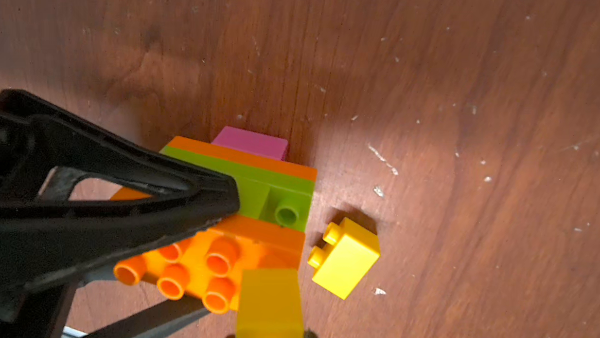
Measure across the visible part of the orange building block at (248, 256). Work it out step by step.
Real span ~ 5.3 cm
Endpoints: (161, 292), (303, 234)
Apparent span = sqrt((303 - 161)**2 + (292 - 234)**2) = 153 px
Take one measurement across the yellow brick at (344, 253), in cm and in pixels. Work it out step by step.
Real span ~ 3.4 cm
Endpoints: (323, 287), (362, 227)
Apparent span = sqrt((362 - 323)**2 + (287 - 227)**2) = 72 px
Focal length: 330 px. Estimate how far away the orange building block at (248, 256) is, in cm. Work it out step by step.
Distance from the camera = focal length * real span / apparent span = 330 * 5.3 / 153 = 11.4 cm
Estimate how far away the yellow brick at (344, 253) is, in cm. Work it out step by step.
Distance from the camera = focal length * real span / apparent span = 330 * 3.4 / 72 = 15.6 cm
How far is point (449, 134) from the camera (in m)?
0.141
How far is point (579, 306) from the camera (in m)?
0.156
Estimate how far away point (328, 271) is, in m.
0.161
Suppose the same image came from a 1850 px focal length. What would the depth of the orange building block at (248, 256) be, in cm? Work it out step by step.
Distance from the camera = focal length * real span / apparent span = 1850 * 5.3 / 153 = 64.1 cm
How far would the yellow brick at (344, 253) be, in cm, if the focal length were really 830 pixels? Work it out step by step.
Distance from the camera = focal length * real span / apparent span = 830 * 3.4 / 72 = 39.2 cm
